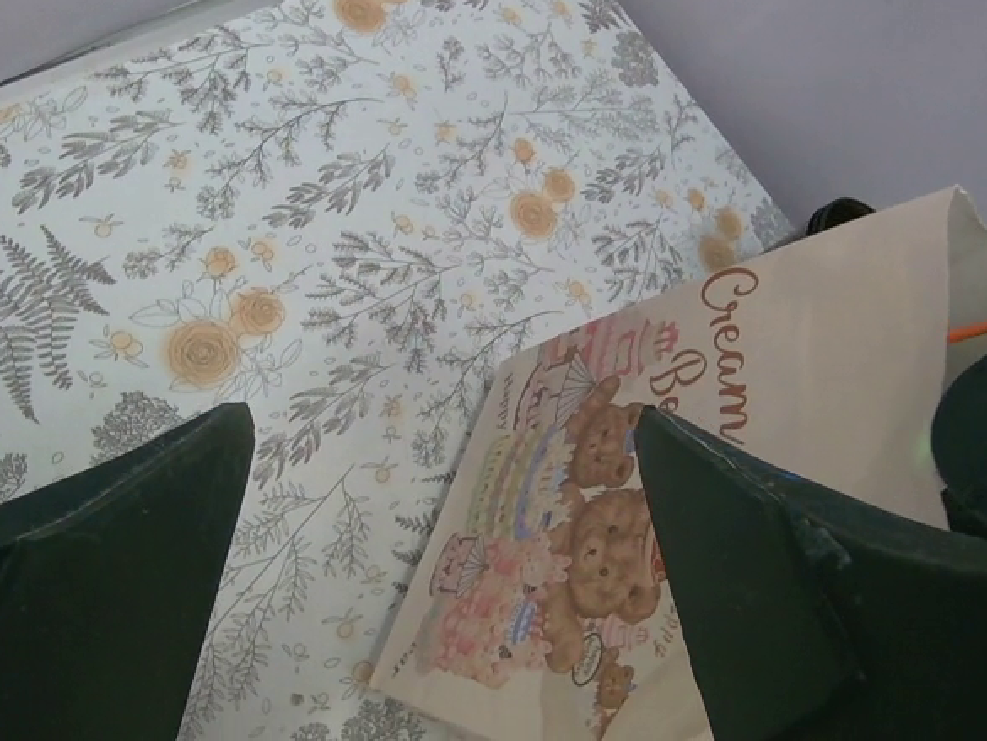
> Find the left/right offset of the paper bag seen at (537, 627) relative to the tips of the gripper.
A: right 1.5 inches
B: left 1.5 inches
A: right 1.5 inches
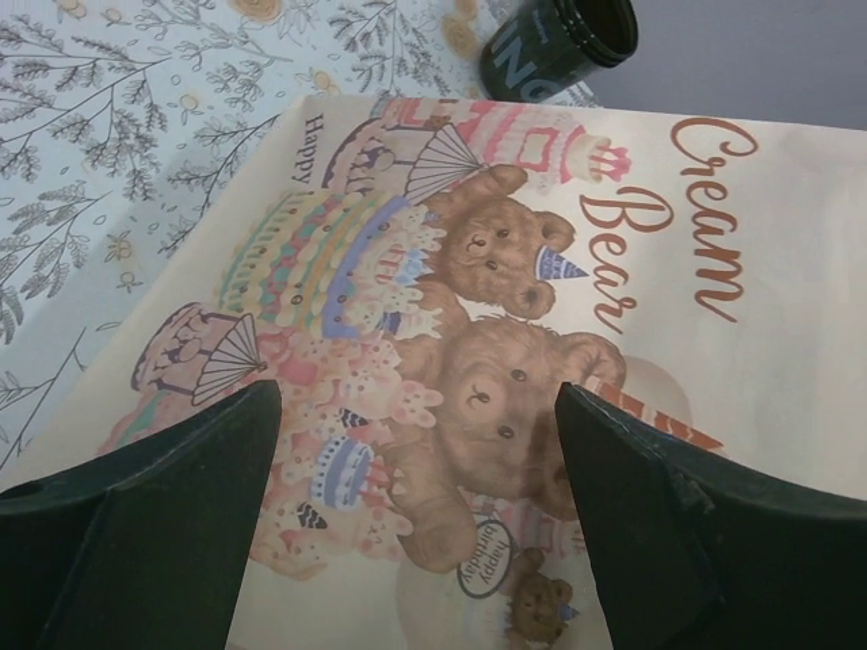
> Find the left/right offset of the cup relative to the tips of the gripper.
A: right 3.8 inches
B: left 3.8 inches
A: right 3.8 inches
